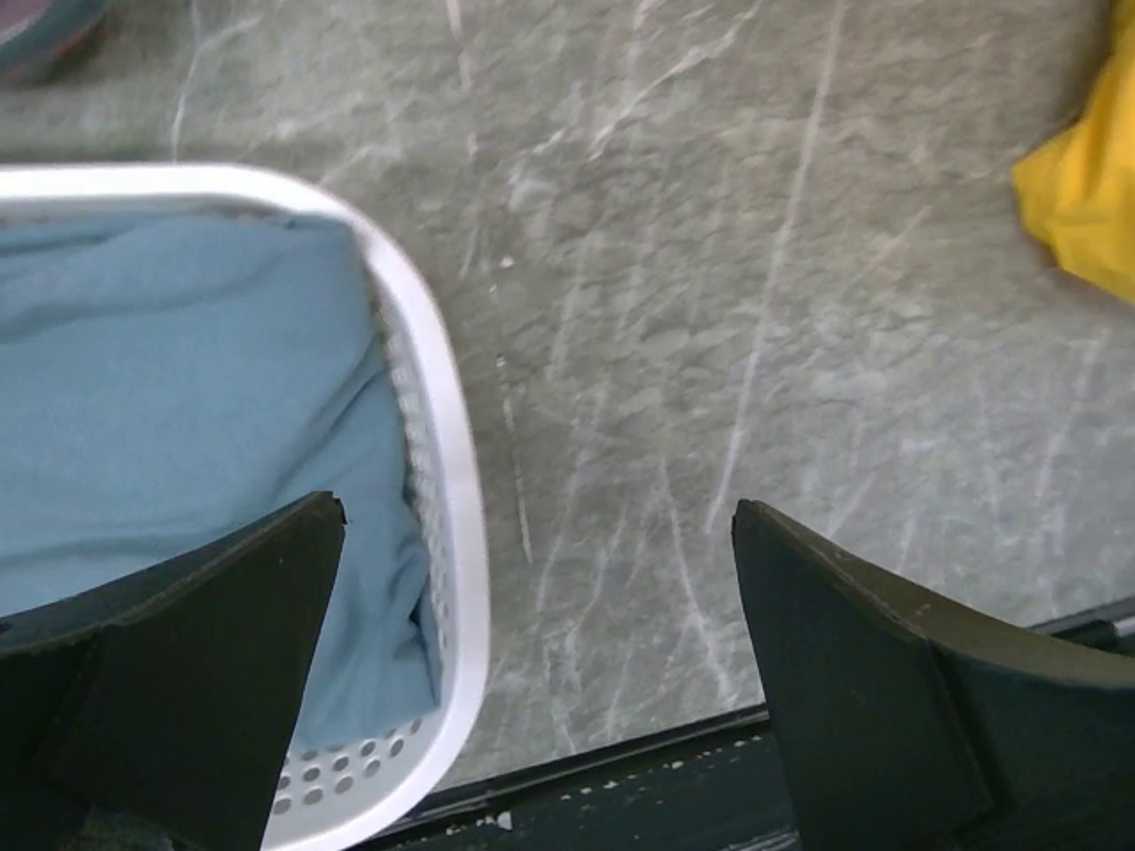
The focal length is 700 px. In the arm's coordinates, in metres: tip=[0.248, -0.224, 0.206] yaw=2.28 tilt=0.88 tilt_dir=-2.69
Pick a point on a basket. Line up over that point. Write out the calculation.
Basket: pixel (344, 793)
Where the gripper would land: (464, 467)
Gap right in the image: about -0.041 m
Gap up in the image: about -0.124 m
Image right, in the arm's axes = (cos(yaw), sin(yaw)) = (cos(2.28), sin(2.28)) = (-0.651, 0.759)
Image up, in the arm's axes = (-sin(yaw), cos(yaw)) = (-0.759, -0.651)
Move = gap right * image right + gap up * image up = -0.041 * (-0.651, 0.759) + (-0.124) * (-0.759, -0.651) = (0.121, 0.050) m
New position = tip + move = (0.248, -0.224) + (0.121, 0.050) = (0.369, -0.174) m
Distance to move = sqrt(0.121^2 + 0.050^2) = 0.131 m
Lined up before the move (within 0.02 m)? 0.131 >= 0.02, so no
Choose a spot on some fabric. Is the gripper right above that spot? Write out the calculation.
Fabric: pixel (195, 382)
Where the gripper would land: (464, 467)
Gap right in the image: about -0.092 m
Gap up in the image: about 0.029 m
Image right, in the arm's axes = (cos(yaw), sin(yaw)) = (cos(2.28), sin(2.28)) = (-0.651, 0.759)
Image up, in the arm's axes = (-sin(yaw), cos(yaw)) = (-0.759, -0.651)
Move = gap right * image right + gap up * image up = -0.092 * (-0.651, 0.759) + 0.029 * (-0.759, -0.651) = (0.038, -0.089) m
New position = tip + move = (0.248, -0.224) + (0.038, -0.089) = (0.286, -0.313) m
Distance to move = sqrt(0.038^2 + (-0.089)^2) = 0.097 m
Lined up (within 0.02 m)? 0.097 >= 0.02, so no
